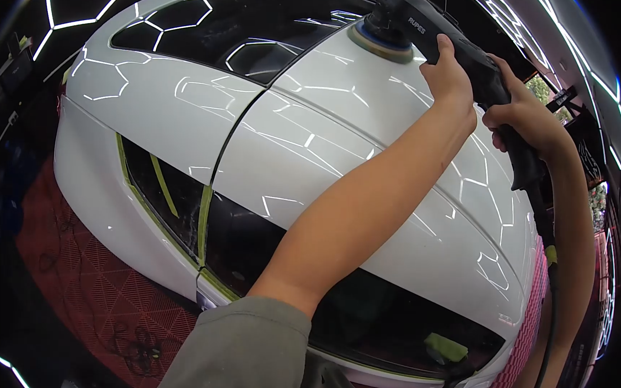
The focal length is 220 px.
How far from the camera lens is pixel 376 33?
0.300 metres

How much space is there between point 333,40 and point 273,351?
2.606 ft

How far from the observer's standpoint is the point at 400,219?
18.1 cm

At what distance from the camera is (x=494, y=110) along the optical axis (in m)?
0.162

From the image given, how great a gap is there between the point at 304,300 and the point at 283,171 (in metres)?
0.234

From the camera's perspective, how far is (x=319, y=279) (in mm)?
161

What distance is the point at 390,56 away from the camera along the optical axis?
0.323 m

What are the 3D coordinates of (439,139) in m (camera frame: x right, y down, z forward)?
(0.112, -0.047, 0.163)

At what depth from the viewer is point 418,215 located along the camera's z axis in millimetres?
280

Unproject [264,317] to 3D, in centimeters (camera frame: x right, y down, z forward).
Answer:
(-3.1, 8.6, 13.4)

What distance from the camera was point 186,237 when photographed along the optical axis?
35.3 centimetres

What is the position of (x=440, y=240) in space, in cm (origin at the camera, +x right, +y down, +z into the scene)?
(18.6, 6.4, 27.1)

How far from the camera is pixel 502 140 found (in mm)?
175

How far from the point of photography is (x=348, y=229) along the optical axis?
161 millimetres
